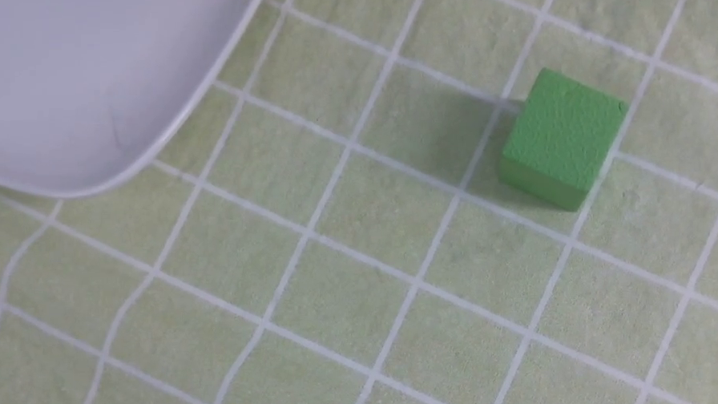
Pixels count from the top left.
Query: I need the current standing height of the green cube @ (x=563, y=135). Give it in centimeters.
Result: 3.6 cm
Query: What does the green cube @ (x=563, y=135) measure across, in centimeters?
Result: 3.4 cm
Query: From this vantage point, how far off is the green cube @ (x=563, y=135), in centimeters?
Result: 26.2 cm
